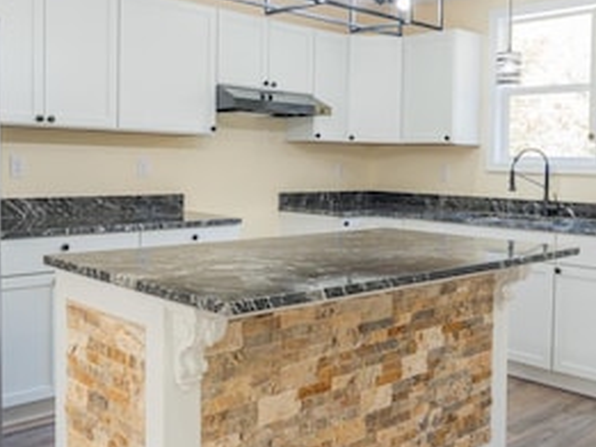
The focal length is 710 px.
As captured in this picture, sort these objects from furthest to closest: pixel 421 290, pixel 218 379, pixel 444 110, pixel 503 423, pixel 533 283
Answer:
pixel 444 110, pixel 533 283, pixel 503 423, pixel 421 290, pixel 218 379

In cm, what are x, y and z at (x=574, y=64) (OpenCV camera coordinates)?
(177, -101, 434)

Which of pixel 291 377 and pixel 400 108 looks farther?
pixel 400 108

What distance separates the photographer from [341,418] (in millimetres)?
2338

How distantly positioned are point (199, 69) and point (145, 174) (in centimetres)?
72

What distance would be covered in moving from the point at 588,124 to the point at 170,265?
3.13 metres

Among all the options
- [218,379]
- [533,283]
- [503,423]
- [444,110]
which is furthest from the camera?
[444,110]

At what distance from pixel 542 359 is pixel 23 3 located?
10.7 ft

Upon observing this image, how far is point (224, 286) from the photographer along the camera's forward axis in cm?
178

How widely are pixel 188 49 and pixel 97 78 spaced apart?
0.58m

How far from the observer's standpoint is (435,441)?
105 inches

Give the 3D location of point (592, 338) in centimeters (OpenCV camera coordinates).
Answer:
(157, 61, 365)

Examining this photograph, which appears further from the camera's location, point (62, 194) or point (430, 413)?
point (62, 194)

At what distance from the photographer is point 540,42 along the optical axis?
178 inches

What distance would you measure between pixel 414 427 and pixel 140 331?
113cm

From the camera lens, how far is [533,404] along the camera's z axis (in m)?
3.65

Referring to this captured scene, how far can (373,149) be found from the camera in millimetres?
5599

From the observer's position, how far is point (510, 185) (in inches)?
183

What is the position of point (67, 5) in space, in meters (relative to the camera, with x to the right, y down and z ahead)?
(-1.14, -1.10, 3.70)

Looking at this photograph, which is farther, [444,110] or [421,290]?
[444,110]

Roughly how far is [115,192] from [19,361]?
3.90 feet

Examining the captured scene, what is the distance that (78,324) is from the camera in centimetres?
229

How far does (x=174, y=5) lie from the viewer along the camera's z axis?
4069 mm
